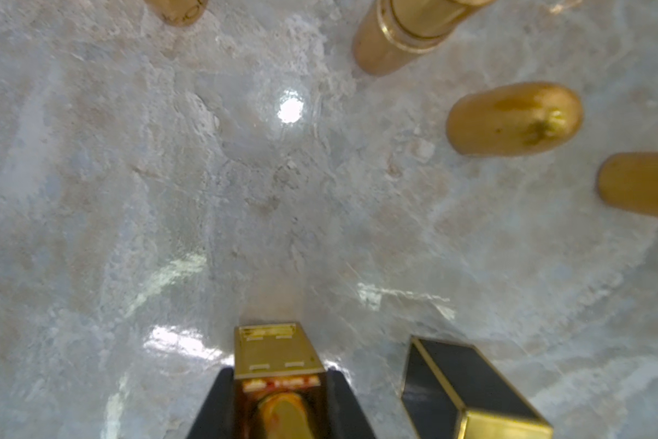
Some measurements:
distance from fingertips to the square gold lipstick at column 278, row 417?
Around 25 mm to the square gold lipstick at column 278, row 417.
